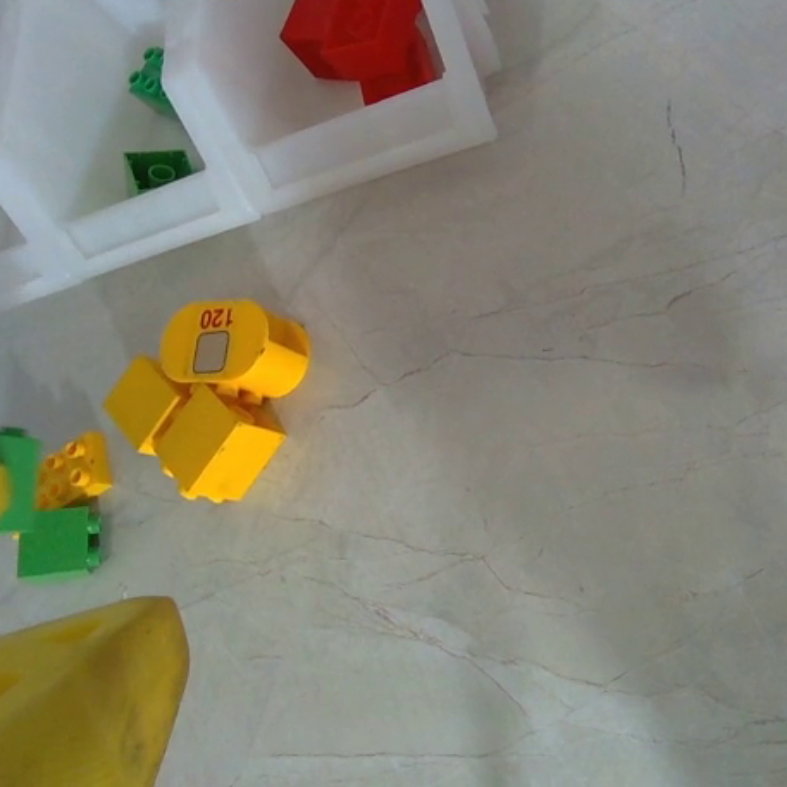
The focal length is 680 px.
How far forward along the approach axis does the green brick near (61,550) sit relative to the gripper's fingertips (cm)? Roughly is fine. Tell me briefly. 19 cm in the pointing direction.
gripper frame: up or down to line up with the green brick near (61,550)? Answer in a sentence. Move down.
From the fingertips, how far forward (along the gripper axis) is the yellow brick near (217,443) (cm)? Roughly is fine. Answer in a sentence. It's 18 cm.
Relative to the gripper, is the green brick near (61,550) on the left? Yes
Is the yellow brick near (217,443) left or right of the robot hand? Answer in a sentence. The answer is left.
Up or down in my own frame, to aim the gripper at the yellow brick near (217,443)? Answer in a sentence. It's down.
